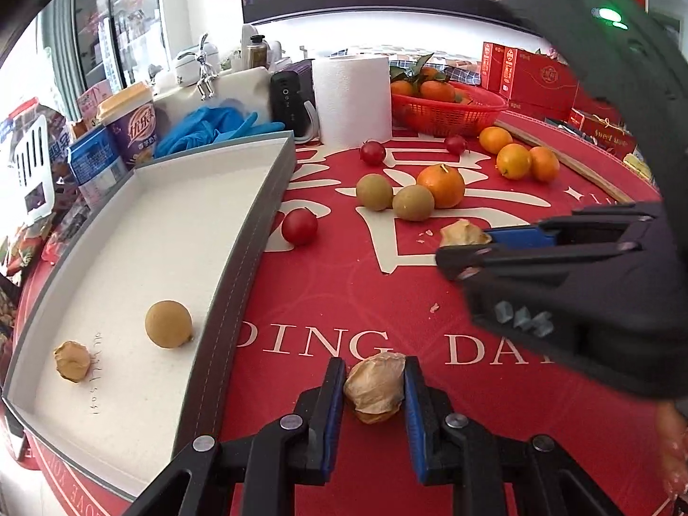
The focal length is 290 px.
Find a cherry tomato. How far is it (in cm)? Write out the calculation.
Location: (298, 225)
Edge pixels: (281, 227), (317, 227)
Span in the image = 317 - 281 = 36 px
Actual span ≈ 2.3 cm
Distance = focal length * actual span / span in the image = 290 * 2.3 / 36 = 18.5 cm
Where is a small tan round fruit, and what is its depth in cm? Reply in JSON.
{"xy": [167, 319], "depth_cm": 12.0}
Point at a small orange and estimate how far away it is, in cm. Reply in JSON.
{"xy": [493, 137], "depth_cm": 25.9}
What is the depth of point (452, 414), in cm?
7.9
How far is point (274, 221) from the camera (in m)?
0.202
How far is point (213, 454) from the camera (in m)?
0.061
